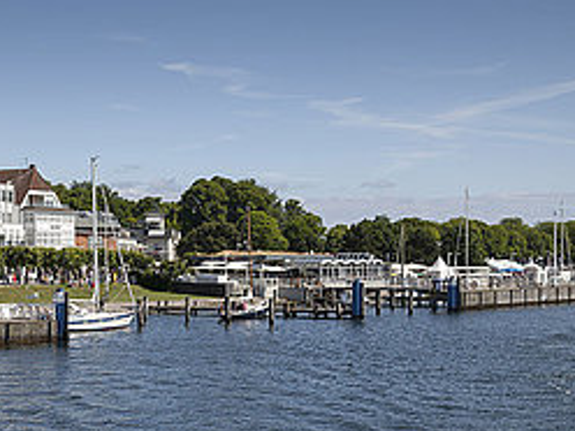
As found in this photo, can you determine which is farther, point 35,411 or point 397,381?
point 397,381

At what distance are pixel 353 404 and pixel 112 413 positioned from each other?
11224 millimetres

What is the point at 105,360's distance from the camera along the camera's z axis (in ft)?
221

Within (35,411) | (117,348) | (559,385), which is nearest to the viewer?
(35,411)

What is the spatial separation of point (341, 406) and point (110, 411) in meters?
10.5

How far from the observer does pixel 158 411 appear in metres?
50.5

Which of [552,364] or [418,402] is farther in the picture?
[552,364]

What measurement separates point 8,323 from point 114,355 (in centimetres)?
835

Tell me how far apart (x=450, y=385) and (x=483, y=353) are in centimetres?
1666

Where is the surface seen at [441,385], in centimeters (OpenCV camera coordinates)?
(770, 862, 6045)

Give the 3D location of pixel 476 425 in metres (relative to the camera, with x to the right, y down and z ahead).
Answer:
(7.65, 8.59, 49.12)

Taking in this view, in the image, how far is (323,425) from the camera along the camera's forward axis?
158 ft

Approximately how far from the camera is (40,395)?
53.5m

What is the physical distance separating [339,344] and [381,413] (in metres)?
29.6

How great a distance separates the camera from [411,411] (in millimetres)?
52248

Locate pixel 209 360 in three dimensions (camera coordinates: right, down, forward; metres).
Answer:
(-4.62, 8.64, 69.34)

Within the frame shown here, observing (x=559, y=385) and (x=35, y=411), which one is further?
(x=559, y=385)

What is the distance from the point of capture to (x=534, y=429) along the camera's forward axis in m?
48.3

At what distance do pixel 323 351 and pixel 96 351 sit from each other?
14.7 m

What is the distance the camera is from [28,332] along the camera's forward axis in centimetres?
7468

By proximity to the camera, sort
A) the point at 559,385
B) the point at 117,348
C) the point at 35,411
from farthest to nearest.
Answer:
the point at 117,348
the point at 559,385
the point at 35,411

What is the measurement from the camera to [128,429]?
46.0 metres

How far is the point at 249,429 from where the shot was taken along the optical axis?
154ft
